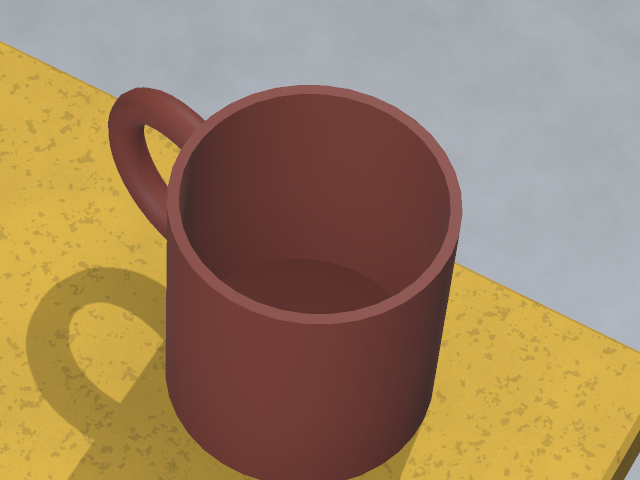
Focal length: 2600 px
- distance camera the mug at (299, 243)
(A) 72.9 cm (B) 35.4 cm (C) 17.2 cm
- (A) 72.9 cm
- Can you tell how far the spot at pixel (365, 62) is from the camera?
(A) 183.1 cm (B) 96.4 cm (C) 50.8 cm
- (A) 183.1 cm
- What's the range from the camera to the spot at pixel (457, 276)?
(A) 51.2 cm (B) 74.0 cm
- (B) 74.0 cm
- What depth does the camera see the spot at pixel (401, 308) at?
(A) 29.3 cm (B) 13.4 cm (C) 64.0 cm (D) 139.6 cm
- (C) 64.0 cm
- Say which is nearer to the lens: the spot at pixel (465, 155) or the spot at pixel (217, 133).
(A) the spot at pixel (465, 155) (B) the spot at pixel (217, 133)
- (B) the spot at pixel (217, 133)
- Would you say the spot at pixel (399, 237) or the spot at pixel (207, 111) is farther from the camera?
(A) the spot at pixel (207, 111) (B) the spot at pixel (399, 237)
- (A) the spot at pixel (207, 111)
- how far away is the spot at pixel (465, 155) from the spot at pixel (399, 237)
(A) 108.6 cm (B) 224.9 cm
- (A) 108.6 cm
